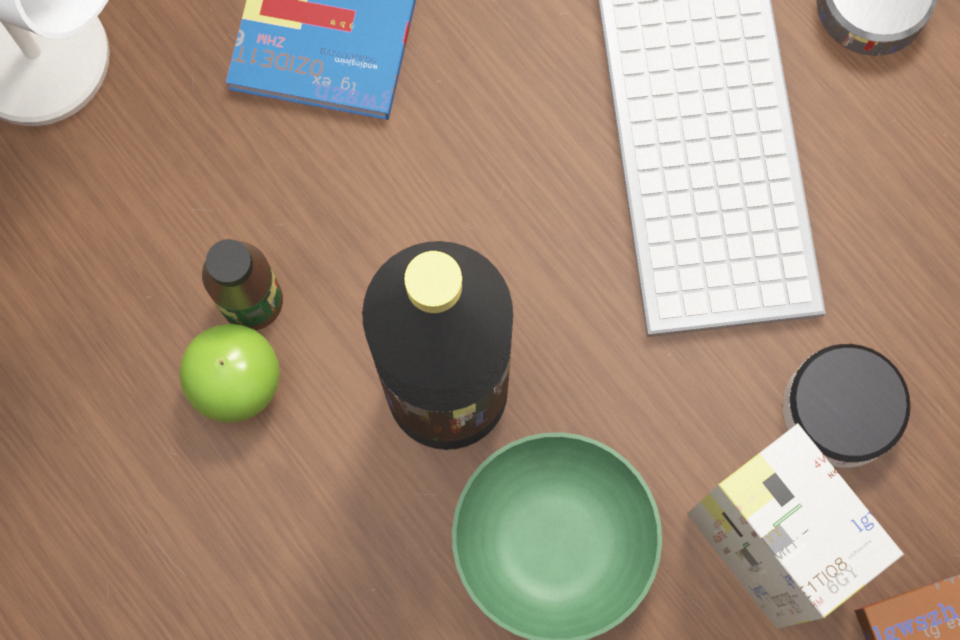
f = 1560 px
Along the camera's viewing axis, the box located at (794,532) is 94.8 centimetres out.
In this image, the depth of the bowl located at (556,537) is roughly 110.2 centimetres.
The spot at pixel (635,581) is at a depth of 107.7 centimetres.
